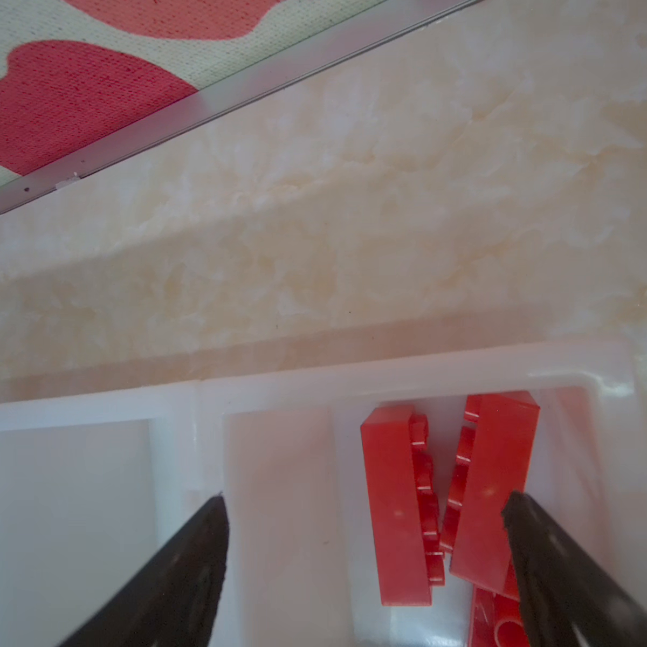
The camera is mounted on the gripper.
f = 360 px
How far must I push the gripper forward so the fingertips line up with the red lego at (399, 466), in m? Approx. 0.037 m.
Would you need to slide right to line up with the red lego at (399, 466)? Yes.
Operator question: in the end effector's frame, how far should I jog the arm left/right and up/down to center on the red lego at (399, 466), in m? Right: 0.015 m, down: 0.025 m.
